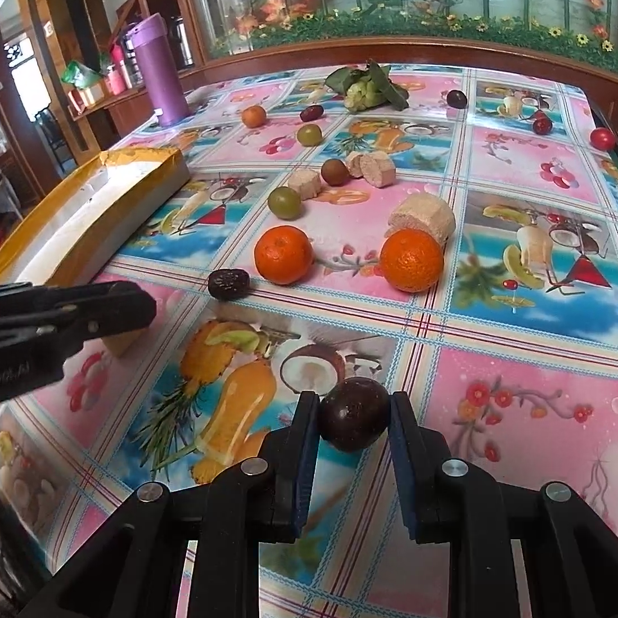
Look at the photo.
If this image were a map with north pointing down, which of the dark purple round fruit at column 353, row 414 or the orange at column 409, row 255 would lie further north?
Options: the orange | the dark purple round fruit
the dark purple round fruit
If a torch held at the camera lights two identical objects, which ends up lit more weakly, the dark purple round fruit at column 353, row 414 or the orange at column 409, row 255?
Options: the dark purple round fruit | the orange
the orange
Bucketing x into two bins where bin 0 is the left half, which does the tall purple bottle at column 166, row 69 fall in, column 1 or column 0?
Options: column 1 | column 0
column 0
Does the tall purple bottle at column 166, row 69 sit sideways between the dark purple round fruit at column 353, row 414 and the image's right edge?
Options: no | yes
no
